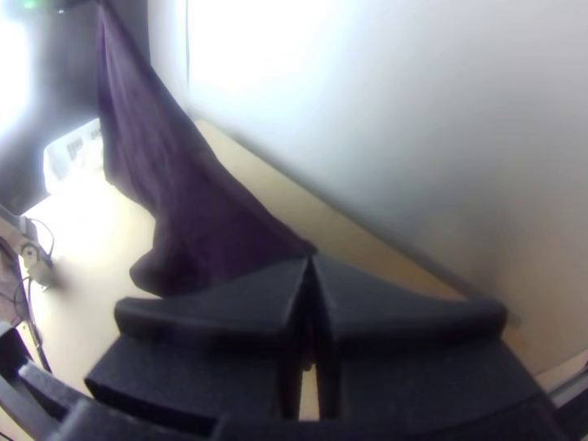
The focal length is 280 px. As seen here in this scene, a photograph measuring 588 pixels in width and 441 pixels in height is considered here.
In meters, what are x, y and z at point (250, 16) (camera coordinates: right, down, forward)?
(-0.143, -0.600, 0.669)

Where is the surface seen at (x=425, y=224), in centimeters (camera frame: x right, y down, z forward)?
(32.2, 1.7, 63.7)

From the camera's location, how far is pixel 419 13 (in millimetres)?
383

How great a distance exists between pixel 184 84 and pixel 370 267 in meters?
1.176

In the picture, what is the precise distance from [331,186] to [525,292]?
626 mm

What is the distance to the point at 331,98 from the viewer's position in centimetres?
63.7

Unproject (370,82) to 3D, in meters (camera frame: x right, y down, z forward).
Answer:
(0.165, -0.298, 0.543)

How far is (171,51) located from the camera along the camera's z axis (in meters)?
1.142

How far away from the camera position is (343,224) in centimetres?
65.9

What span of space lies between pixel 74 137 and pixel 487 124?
129.1 centimetres

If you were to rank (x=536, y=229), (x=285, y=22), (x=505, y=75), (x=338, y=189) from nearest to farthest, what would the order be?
(x=505, y=75) < (x=536, y=229) < (x=285, y=22) < (x=338, y=189)

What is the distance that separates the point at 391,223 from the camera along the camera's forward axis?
70.9 cm

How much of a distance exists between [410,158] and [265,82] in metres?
0.488

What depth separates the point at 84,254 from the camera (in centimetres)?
51.9

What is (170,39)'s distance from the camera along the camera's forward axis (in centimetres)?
109.3

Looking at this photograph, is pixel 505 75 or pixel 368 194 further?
pixel 368 194

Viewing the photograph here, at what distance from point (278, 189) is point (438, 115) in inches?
16.73

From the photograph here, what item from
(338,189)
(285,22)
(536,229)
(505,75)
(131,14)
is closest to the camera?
(505,75)

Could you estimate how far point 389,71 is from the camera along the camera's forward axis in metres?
0.497

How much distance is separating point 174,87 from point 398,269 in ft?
4.533

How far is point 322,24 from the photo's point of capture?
1.758 feet

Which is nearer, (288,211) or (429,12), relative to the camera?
(429,12)

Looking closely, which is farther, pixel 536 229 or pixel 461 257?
pixel 461 257
